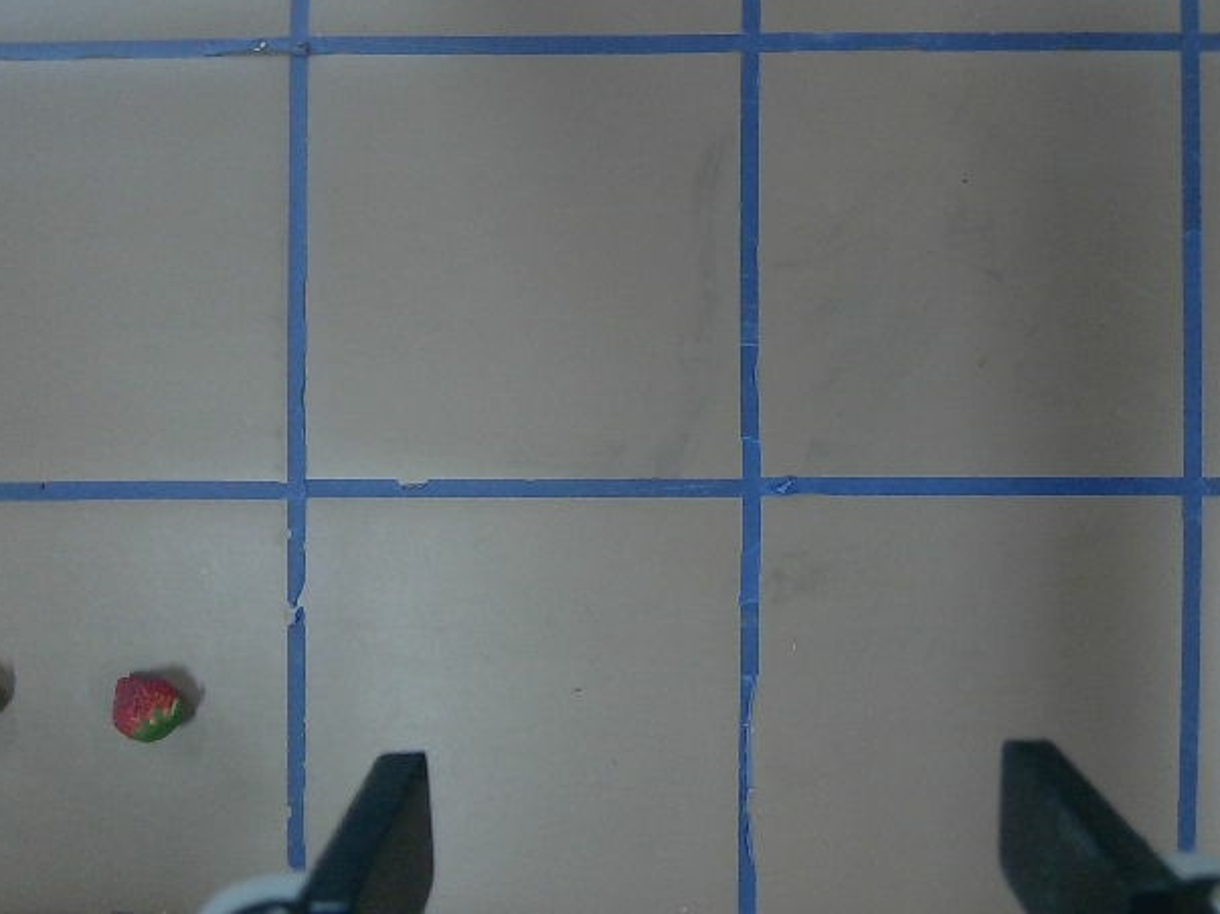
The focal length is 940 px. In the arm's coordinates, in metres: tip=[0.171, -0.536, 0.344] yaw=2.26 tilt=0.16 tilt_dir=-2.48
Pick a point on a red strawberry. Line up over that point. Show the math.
Red strawberry: at (146, 702)
Going straight down, the gripper lands at: (667, 574)
Gap right in the picture: about -0.272 m
Gap up in the picture: about -0.060 m
Picture right, in the arm's axes = (cos(yaw), sin(yaw)) = (cos(2.26), sin(2.26)) = (-0.636, 0.772)
Picture up, in the arm's axes = (-sin(yaw), cos(yaw)) = (-0.772, -0.636)
Move = gap right * picture right + gap up * picture up = -0.272 * (-0.636, 0.772) + (-0.060) * (-0.772, -0.636) = (0.219, -0.172) m
Goal = tip + move = (0.171, -0.536) + (0.219, -0.172) = (0.390, -0.708) m
Length of the move = sqrt(0.219^2 + (-0.172)^2) = 0.278 m
Lined up before the move (within 0.02 m)? 0.278 >= 0.02, so no
